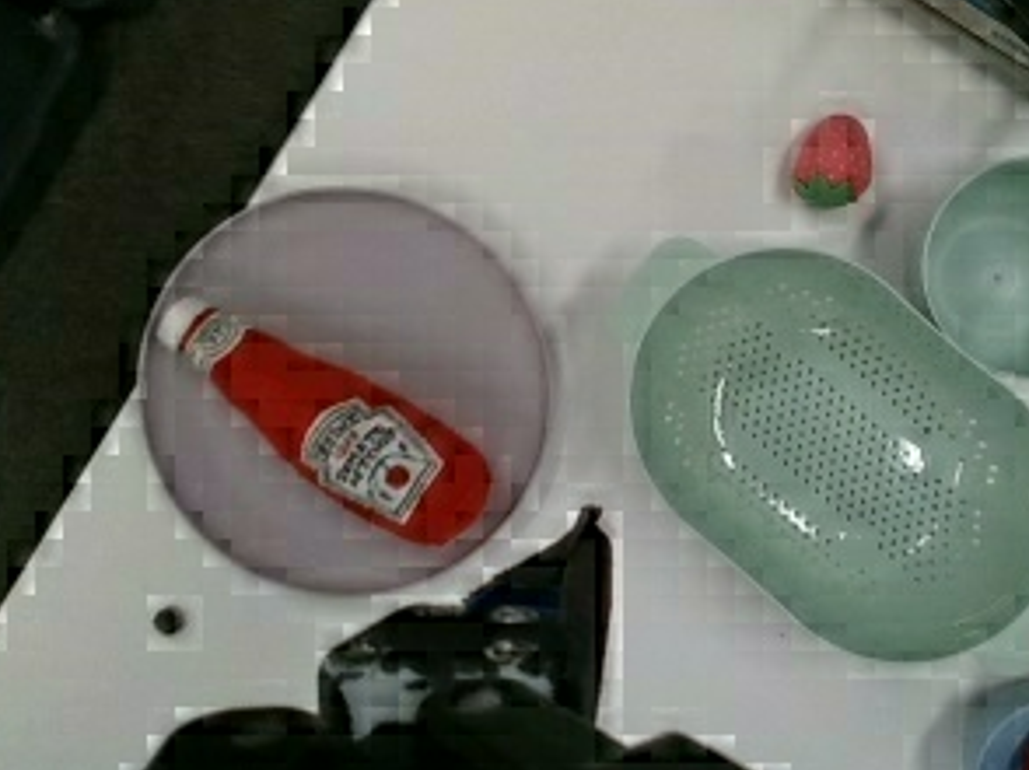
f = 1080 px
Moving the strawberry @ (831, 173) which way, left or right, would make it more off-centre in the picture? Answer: right
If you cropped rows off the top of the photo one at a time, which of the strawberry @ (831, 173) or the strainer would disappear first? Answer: the strawberry
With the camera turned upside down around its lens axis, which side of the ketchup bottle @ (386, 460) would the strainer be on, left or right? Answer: left
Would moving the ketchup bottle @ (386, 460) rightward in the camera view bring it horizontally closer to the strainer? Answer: yes
